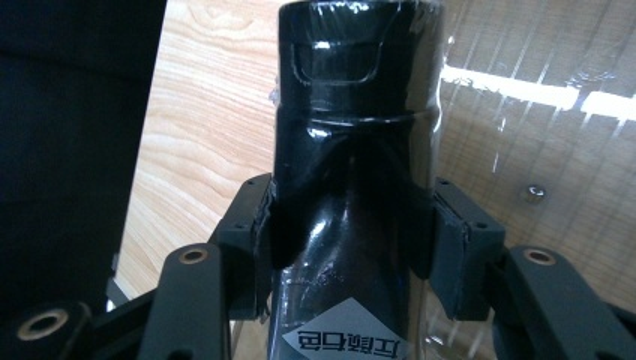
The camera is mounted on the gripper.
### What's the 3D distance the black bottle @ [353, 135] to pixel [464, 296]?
Roughly 44 mm.

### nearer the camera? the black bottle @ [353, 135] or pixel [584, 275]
The black bottle @ [353, 135].

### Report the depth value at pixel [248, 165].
Roughly 232 mm.

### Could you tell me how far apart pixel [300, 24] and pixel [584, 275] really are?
Roughly 145 mm.

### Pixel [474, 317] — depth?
Roughly 75 mm.

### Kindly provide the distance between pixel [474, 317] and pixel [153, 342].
Roughly 67 mm.

